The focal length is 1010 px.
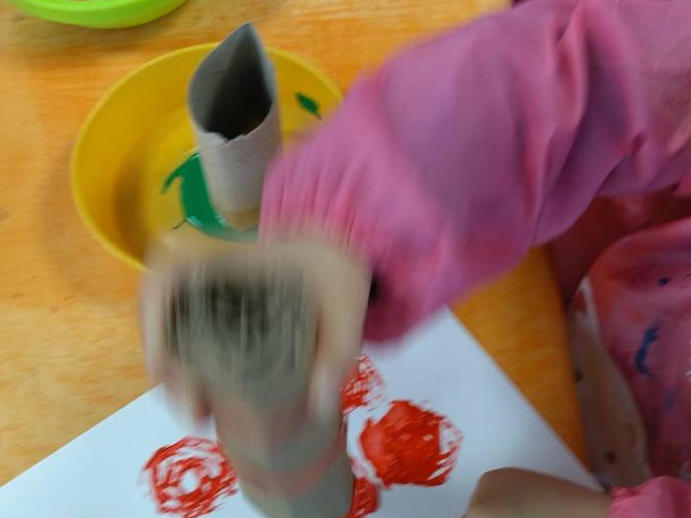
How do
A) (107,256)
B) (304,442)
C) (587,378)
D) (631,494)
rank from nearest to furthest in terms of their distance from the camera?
1. (304,442)
2. (631,494)
3. (107,256)
4. (587,378)

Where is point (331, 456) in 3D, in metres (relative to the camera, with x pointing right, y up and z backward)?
(-0.01, -0.09, -0.45)

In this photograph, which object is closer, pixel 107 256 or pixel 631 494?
pixel 631 494

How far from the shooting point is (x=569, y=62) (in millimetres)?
554

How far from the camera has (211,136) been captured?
54cm

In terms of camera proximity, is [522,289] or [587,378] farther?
[587,378]

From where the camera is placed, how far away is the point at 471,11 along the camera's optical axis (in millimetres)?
692

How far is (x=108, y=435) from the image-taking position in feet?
1.94

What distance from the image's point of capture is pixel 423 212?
1.64ft

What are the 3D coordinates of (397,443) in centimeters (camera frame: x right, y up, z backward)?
(3, -11, -58)

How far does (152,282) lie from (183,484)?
0.71ft

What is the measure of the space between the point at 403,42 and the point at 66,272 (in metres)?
0.27

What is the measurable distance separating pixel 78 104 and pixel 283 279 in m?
0.35

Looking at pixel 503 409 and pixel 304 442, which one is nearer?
pixel 304 442

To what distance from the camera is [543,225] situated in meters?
0.60

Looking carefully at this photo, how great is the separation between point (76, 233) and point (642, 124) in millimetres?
352

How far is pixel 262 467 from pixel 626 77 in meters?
0.30

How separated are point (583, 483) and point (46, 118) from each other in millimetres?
415

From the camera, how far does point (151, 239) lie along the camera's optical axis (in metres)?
0.65

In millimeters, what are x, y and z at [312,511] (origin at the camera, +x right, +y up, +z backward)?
(-16, -122, -488)

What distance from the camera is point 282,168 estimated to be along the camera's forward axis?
1.71ft

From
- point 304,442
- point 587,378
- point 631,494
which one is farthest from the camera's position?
point 587,378

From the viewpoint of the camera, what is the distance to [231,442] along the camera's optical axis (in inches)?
16.5
